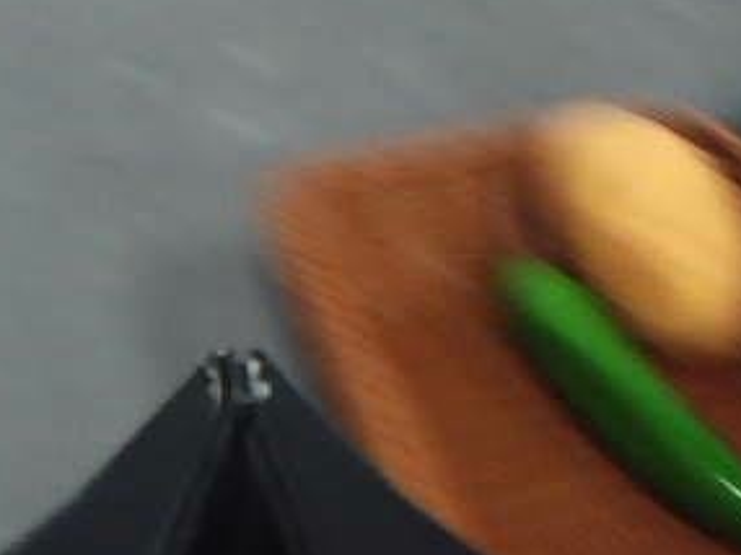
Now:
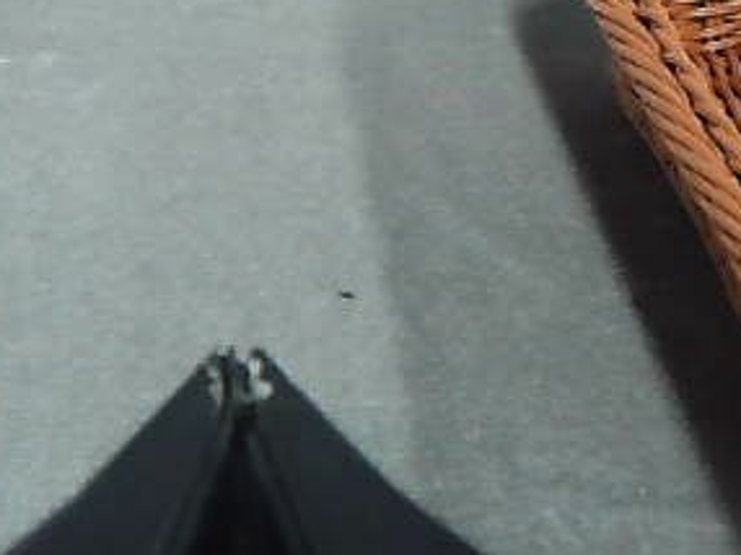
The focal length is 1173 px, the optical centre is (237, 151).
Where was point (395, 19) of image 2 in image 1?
[166, 274]
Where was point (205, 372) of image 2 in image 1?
on the gripper
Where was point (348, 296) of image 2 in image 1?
out of view
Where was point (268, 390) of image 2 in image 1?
on the gripper
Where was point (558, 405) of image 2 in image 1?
out of view
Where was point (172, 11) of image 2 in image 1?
out of view
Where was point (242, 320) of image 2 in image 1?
out of view
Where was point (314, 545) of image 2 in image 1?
on the gripper
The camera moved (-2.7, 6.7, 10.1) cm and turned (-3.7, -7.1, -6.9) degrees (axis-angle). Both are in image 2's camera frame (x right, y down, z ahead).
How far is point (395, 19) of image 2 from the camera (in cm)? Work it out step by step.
Same point in image 1: (166, 274)
Lens distortion: small
Without the rotation = (166, 274) rotated by (3.7, 7.1, 6.9) degrees = (302, 197)
Disparity in y = 197 - 19 = 178 px
Pixels from centre = 197 - 151 = 46 px
Depth = (focal length * move down - pixels from centre * move ahead) / disparity = (1173 * 6.7 - 46 * 10.1) / 178 = (7859.1 - 464.6) / 178 = 7394.5 / 178 = 41.5 cm
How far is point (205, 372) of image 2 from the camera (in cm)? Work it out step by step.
Same point in image 1: it moves with the camera, so can't triangulate
Depth by eye: about 12.5 cm
